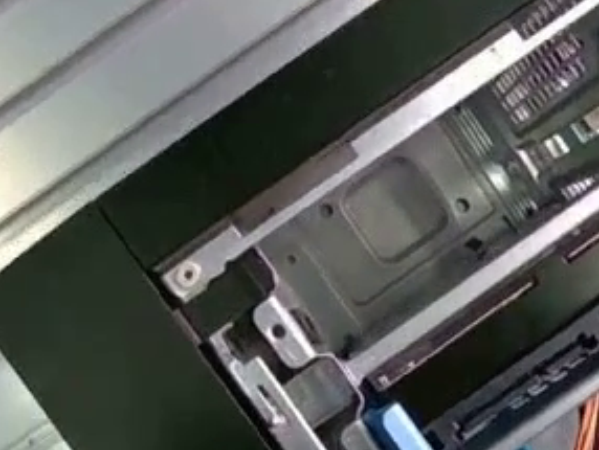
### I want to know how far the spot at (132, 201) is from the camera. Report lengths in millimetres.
Around 180mm.

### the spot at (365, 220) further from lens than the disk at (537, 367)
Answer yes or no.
yes

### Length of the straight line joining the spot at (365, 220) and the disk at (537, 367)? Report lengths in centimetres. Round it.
They're about 16cm apart.

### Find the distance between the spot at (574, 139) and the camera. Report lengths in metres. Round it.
Estimated at 0.29m.

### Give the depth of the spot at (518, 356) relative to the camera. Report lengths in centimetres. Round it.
Depth: 20cm.

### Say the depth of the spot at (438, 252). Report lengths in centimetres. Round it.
Estimated at 35cm.

